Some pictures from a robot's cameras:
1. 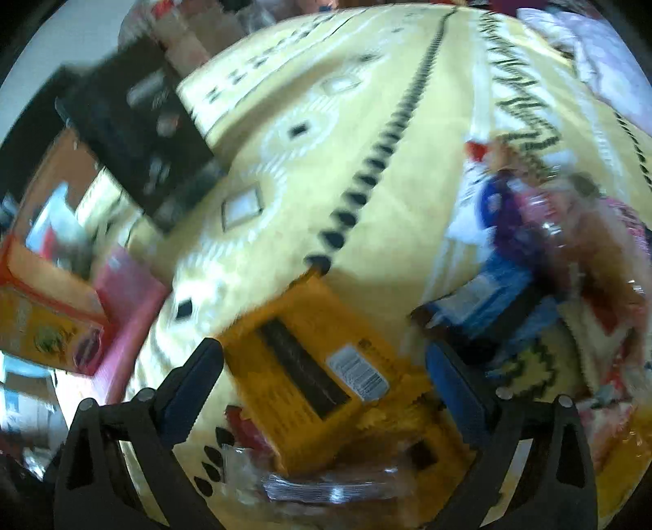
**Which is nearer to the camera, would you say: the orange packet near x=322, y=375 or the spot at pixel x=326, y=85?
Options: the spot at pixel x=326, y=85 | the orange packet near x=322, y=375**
the orange packet near x=322, y=375

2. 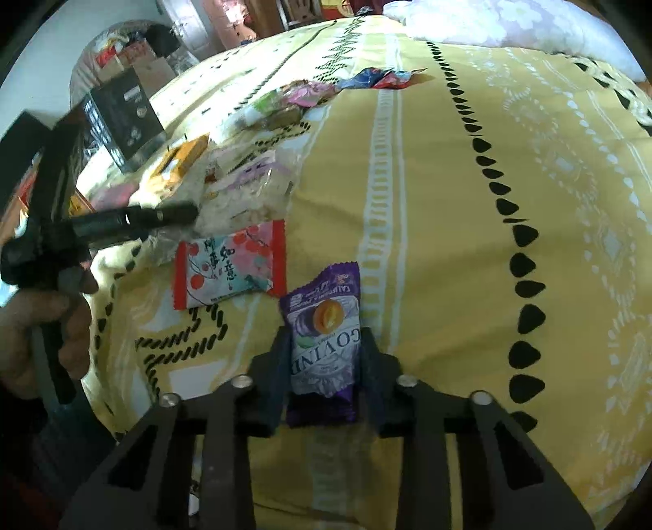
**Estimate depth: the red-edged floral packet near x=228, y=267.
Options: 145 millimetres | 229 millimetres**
145 millimetres

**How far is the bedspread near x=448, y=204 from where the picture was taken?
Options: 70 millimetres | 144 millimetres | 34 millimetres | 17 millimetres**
144 millimetres

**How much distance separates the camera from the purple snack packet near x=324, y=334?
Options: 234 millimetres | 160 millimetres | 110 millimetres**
110 millimetres

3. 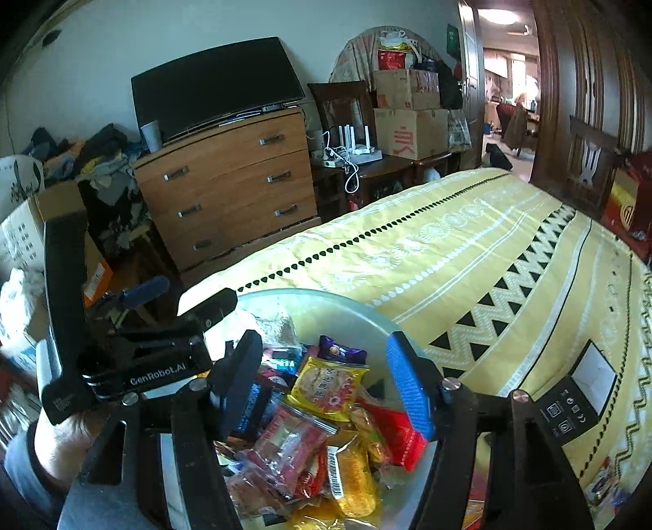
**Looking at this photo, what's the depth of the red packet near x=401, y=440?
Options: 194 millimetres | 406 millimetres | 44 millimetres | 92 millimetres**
194 millimetres

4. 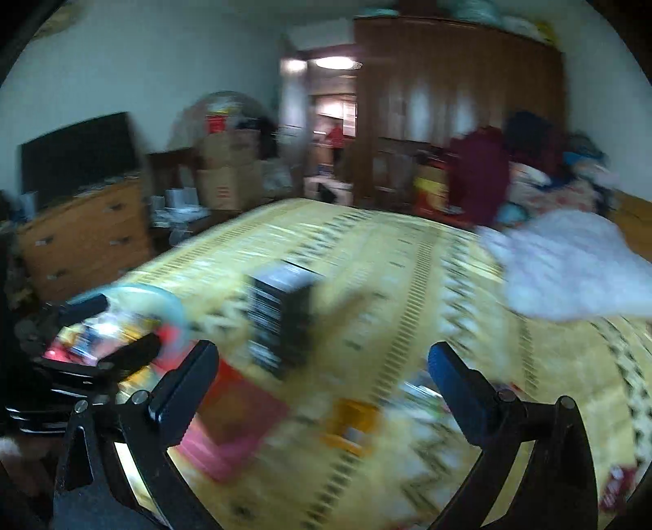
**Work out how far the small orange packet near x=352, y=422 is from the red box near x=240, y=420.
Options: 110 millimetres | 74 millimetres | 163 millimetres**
163 millimetres

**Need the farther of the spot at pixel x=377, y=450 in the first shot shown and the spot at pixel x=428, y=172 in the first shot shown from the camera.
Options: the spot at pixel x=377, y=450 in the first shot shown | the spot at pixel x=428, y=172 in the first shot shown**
the spot at pixel x=428, y=172 in the first shot shown

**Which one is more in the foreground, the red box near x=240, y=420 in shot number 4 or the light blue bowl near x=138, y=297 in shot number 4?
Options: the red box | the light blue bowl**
the red box

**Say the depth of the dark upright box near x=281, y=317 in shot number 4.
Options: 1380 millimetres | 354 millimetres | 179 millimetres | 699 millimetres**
354 millimetres

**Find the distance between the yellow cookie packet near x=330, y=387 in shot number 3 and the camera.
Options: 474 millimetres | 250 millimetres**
250 millimetres

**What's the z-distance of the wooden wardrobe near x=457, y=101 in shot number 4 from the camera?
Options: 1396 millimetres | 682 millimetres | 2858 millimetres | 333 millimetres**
1396 millimetres

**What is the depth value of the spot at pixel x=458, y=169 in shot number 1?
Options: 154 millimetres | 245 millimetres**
154 millimetres

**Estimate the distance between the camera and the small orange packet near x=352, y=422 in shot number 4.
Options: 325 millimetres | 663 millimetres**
325 millimetres

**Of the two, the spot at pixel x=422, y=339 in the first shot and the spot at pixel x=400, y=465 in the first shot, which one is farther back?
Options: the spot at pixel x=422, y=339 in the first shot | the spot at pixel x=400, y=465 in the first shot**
the spot at pixel x=422, y=339 in the first shot

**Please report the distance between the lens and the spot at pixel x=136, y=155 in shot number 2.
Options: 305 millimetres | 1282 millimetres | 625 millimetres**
305 millimetres

